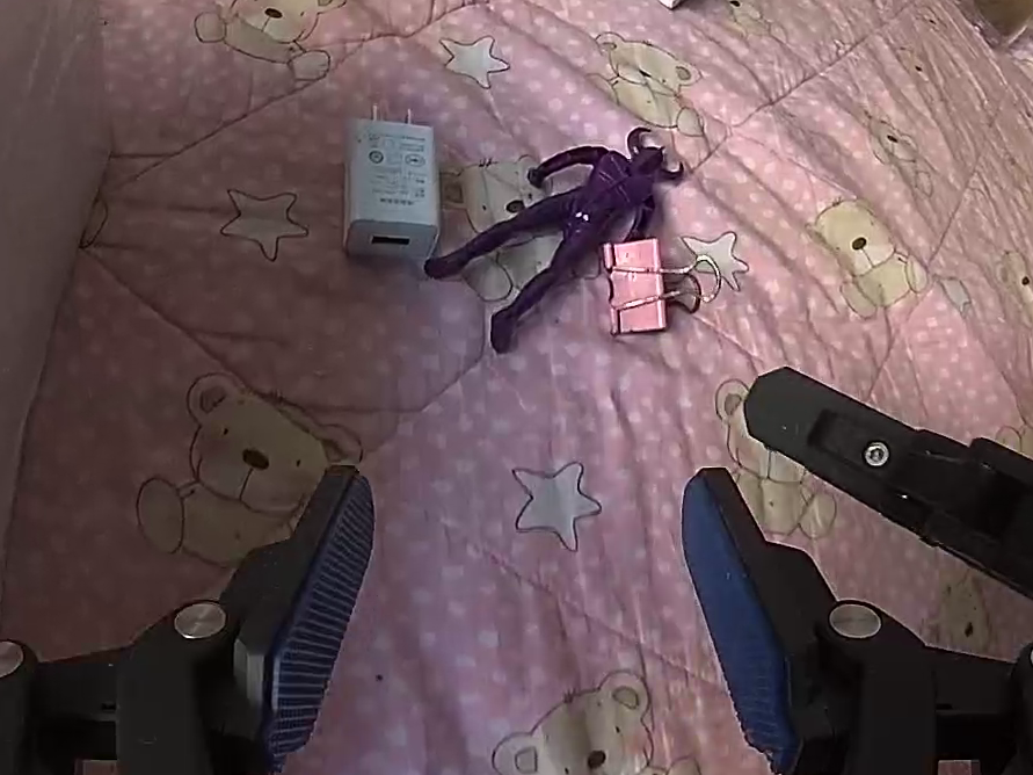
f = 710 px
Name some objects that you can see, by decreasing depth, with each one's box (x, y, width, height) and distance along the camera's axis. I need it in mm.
purple figurine: [424, 128, 259, 226], 265 mm
pink binder clip: [603, 238, 118, 97], 249 mm
white power adapter: [343, 117, 96, 146], 225 mm

